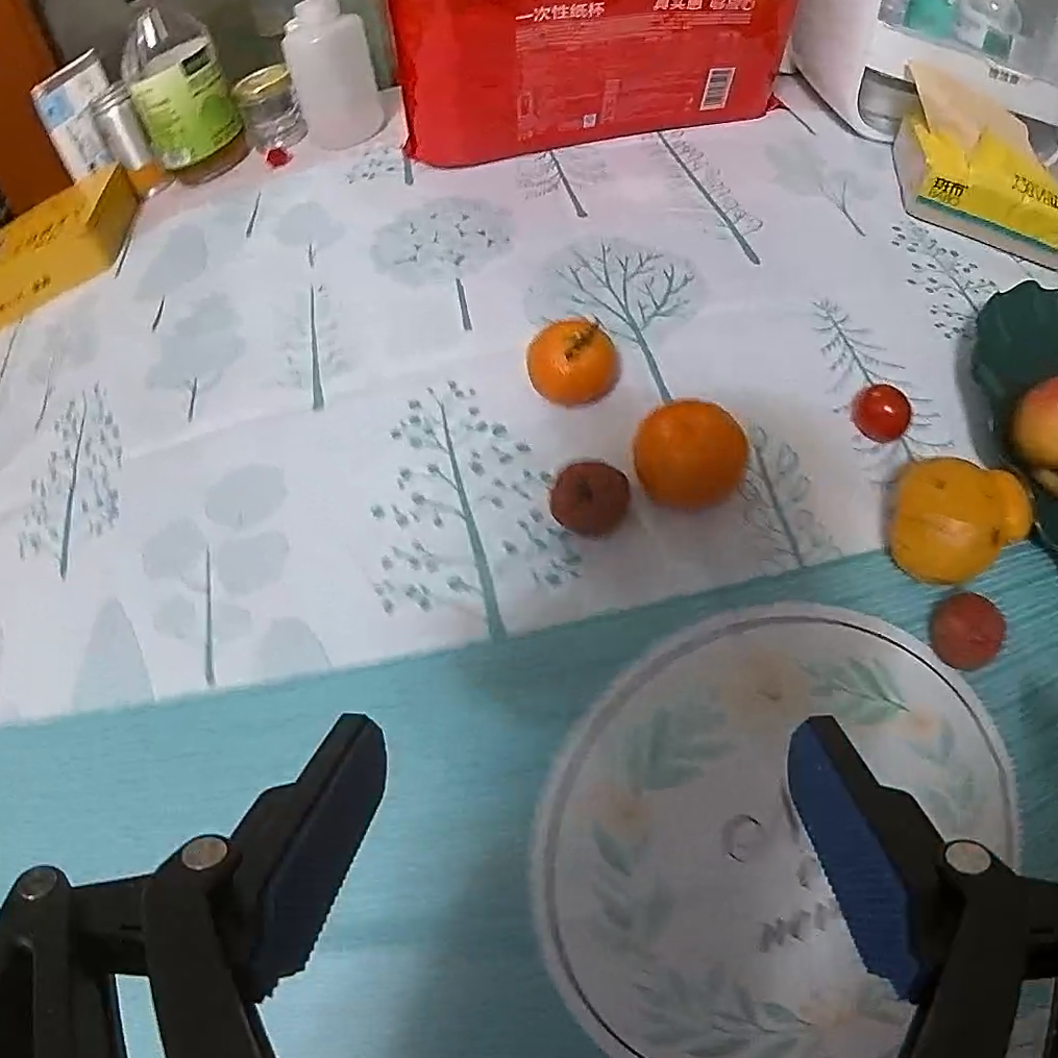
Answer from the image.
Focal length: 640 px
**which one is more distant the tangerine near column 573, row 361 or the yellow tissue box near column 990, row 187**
The yellow tissue box.

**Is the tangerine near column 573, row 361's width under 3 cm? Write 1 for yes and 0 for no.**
0

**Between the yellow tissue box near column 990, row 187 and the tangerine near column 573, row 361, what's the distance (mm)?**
331 mm.

